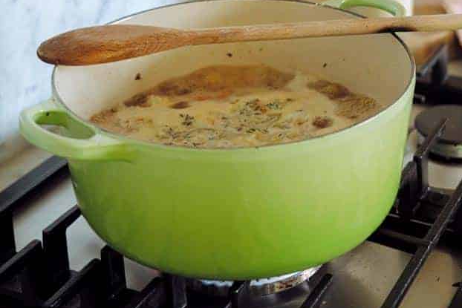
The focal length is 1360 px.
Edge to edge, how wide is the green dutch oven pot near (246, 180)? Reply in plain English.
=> My estimate is 248 mm.
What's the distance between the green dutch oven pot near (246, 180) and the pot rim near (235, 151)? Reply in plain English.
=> Best guess: 25 mm.
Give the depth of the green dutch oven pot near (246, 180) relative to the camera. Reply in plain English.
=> I'd estimate 956 mm.
